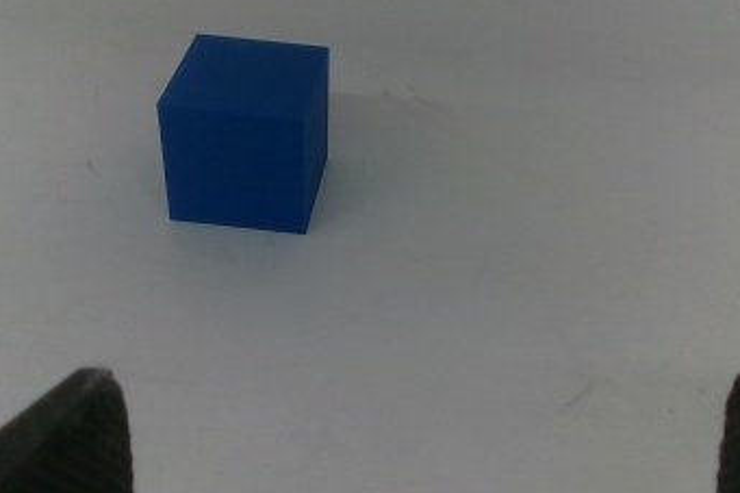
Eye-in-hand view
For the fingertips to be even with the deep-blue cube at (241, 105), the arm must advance 227 mm.
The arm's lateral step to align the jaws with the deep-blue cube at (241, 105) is 56 mm to the left.
